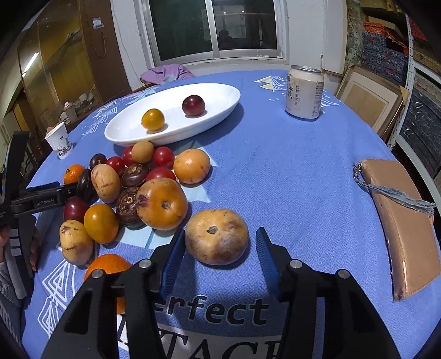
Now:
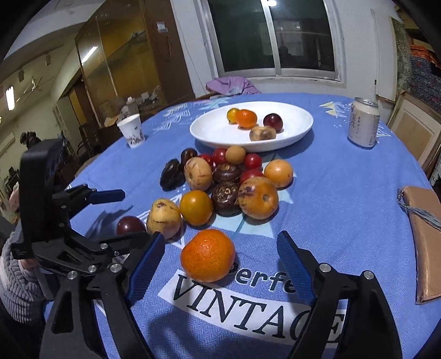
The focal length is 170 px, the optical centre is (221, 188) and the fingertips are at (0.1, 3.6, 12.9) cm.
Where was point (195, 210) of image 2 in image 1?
[97, 228]
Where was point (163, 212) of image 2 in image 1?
[69, 236]
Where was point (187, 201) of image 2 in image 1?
[89, 219]
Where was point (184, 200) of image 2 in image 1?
[86, 218]
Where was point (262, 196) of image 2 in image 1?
[160, 204]
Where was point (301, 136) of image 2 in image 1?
[225, 115]
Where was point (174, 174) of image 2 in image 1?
[87, 186]
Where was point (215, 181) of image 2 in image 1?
[123, 188]
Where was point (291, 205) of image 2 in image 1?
[208, 205]
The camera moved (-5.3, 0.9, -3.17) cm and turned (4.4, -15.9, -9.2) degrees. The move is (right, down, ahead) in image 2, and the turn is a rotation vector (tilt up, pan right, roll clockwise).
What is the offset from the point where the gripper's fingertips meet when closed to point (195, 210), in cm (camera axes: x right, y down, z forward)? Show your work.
Match in image 1: (97, 228)
Lens distortion: too large to triangulate
Estimated depth ≈ 17.5 cm
Right of the camera = (x - centre x) · depth / focal length = (195 - 221) · 17.5 / 170 = -2.7 cm
Down from the camera = (y - centre y) · depth / focal length = (210 - 188) · 17.5 / 170 = 2.3 cm
Offset = (right, down, depth) - fingertips = (-2.7, 2.3, 17.5) - (0.1, 3.6, 12.9) = (-2.8, -1.3, 4.6) cm
Between the fingers? no
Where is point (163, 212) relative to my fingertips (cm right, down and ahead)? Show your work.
Match in image 1: (69, 236)
Lens distortion: too large to triangulate
Estimated depth ≈ 16.4 cm
Right of the camera ≈ -5.9 cm
Down from the camera ≈ 2.4 cm
Offset = (right, down, depth) - fingertips = (-5.9, 2.4, 16.4) - (0.1, 3.6, 12.9) = (-6.0, -1.2, 3.5) cm
Between the fingers? no
